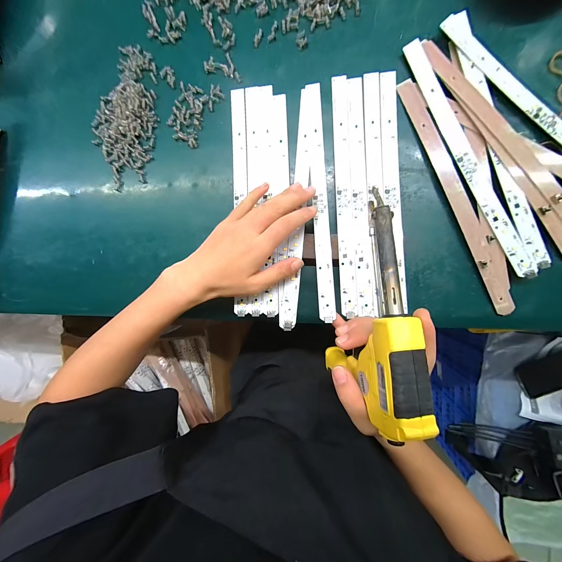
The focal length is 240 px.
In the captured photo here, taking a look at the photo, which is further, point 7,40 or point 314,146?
point 7,40

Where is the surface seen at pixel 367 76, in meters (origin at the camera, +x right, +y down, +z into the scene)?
(0.103, -0.243, 0.284)

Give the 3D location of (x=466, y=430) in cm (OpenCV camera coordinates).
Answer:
(48.5, 39.0, 62.3)

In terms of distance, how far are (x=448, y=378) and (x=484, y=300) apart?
29.92 inches

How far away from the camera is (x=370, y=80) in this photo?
0.931 ft

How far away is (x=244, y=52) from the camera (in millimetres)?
306

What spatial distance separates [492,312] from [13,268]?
2.176 feet

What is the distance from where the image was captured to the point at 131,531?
16.7cm

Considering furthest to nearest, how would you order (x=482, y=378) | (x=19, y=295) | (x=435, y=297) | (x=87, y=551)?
(x=482, y=378)
(x=19, y=295)
(x=435, y=297)
(x=87, y=551)

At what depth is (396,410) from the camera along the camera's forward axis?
160 millimetres

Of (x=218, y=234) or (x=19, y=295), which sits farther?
(x=19, y=295)

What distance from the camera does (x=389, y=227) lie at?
18.2 centimetres

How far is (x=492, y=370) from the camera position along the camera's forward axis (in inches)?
23.53

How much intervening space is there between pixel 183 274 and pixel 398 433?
22.6cm

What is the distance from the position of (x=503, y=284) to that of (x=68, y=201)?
57.1cm

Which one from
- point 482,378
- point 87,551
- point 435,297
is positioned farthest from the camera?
point 482,378

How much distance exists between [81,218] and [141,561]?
1.271 feet

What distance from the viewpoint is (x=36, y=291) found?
36.9 centimetres

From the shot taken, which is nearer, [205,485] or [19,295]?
[205,485]

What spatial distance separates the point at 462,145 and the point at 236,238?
0.886 feet

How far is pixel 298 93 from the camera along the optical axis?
0.295m

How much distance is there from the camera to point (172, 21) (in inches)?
12.47

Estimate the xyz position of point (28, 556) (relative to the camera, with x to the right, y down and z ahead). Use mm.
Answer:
(-155, 169, 147)
